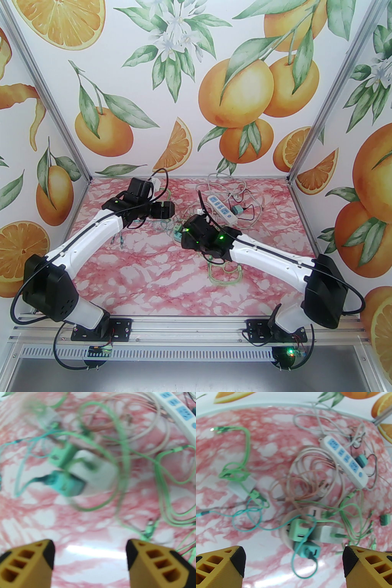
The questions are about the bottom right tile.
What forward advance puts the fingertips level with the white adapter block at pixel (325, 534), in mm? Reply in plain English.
In the gripper's forward direction, the gap from the tips to the white adapter block at pixel (325, 534) measures 93 mm.
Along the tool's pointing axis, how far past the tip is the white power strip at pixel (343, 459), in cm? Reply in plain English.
The axial distance from the jaws to the white power strip at pixel (343, 459) is 28.0 cm.
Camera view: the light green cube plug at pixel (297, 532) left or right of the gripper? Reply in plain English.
Compared with the jaws, the light green cube plug at pixel (297, 532) is off to the right.
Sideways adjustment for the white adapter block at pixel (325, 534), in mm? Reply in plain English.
Seen from the wrist camera, the white adapter block at pixel (325, 534) is offset from the fingertips by 67 mm to the right.
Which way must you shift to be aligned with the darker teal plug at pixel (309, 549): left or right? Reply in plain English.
For alignment with the darker teal plug at pixel (309, 549), the direction of travel is right.
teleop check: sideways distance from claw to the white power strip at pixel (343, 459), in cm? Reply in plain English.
The side-to-side move that centers the gripper on the white power strip at pixel (343, 459) is 16.2 cm to the right.
